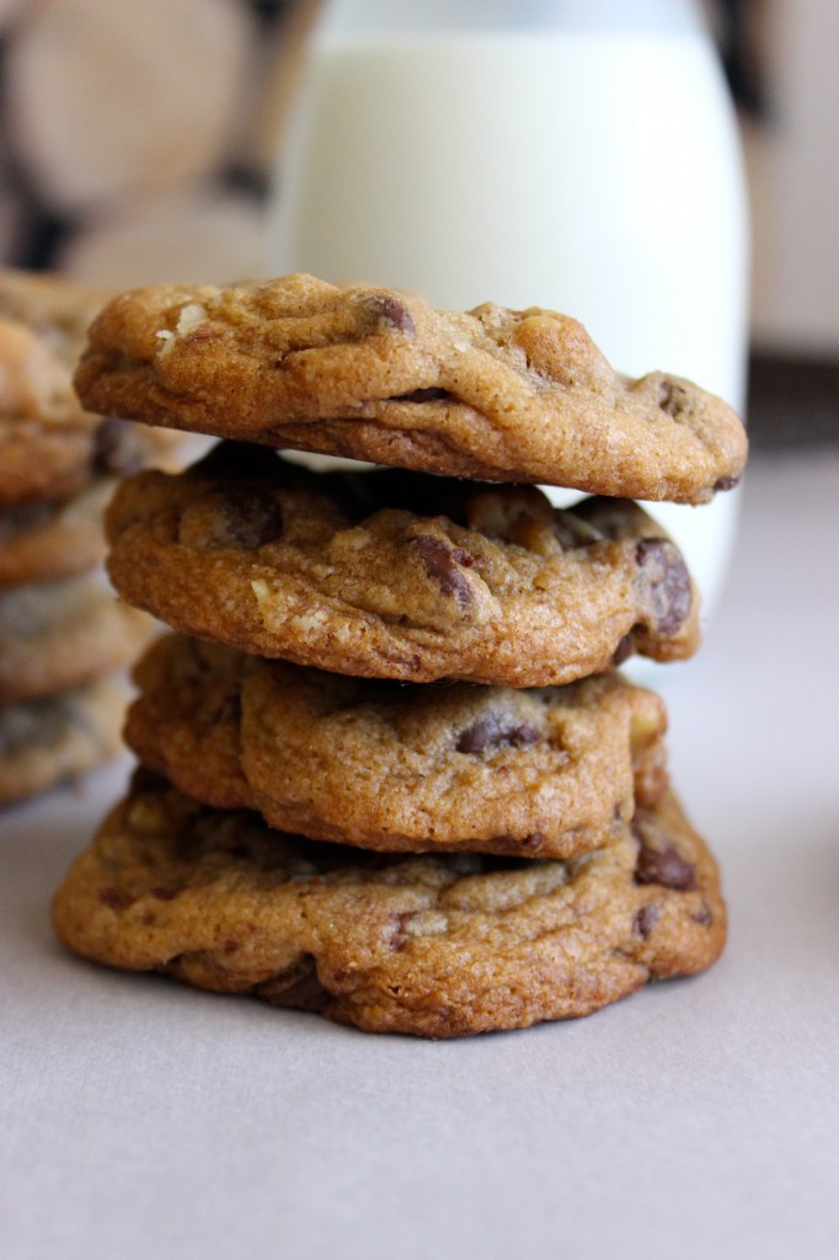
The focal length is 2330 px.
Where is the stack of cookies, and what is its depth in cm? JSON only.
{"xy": [401, 661], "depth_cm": 26.0}
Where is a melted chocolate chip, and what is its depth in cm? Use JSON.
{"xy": [666, 582], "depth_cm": 28.2}
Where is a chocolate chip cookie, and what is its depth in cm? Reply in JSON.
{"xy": [409, 386], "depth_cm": 25.5}
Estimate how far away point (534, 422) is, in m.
0.258
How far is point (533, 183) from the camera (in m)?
0.363
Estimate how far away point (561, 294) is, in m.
0.365
